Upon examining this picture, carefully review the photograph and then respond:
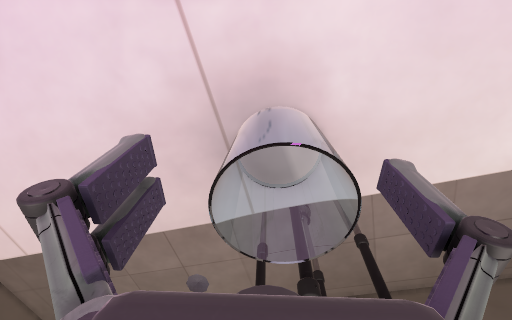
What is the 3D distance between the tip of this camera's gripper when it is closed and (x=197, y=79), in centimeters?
11.2

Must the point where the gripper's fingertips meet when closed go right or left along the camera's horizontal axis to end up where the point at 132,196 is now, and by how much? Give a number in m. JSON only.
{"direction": "left", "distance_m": 0.067}

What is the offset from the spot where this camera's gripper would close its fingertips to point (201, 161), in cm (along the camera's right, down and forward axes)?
(-5.9, -0.5, 10.1)

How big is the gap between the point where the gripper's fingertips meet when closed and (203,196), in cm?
13.9

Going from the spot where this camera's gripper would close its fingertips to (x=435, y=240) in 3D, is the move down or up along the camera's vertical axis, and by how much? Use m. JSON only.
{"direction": "down", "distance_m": 0.023}

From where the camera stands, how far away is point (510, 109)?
0.646 ft

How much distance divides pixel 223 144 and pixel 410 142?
16.8cm

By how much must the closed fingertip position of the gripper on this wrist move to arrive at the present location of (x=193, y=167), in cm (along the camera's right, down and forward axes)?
(-6.8, 0.1, 10.5)

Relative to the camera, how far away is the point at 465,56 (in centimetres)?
18.1

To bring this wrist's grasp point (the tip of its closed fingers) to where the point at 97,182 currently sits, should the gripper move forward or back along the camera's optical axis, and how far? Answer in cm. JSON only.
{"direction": "back", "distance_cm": 4.5}

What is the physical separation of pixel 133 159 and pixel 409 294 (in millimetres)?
1969

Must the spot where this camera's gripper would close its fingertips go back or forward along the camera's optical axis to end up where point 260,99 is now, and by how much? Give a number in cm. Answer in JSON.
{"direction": "forward", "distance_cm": 7.1}

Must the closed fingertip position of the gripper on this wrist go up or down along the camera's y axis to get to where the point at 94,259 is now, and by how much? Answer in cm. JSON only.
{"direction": "down", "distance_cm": 1.6}

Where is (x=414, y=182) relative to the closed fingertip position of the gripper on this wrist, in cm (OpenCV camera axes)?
(6.2, 0.3, -2.8)

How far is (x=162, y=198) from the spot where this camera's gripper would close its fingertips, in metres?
0.06

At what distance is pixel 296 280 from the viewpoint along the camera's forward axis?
5.203ft

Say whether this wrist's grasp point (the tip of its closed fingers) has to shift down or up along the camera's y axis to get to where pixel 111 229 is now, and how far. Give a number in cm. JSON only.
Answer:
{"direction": "down", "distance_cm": 2.2}

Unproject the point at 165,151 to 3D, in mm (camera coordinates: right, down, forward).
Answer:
(-87, -8, 231)

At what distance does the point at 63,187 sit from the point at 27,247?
33.1cm

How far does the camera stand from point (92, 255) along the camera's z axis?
0.06m
